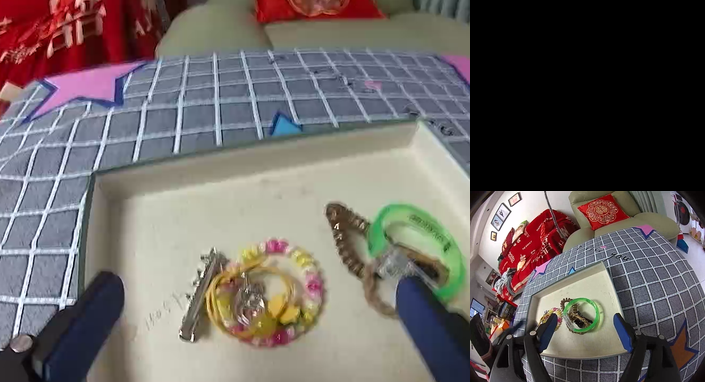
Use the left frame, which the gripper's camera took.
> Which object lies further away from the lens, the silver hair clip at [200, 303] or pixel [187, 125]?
Pixel [187, 125]
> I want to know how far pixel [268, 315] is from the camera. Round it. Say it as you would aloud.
Seventeen centimetres
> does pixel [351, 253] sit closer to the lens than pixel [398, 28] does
Yes
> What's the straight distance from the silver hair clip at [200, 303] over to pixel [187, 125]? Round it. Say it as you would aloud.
Nineteen centimetres
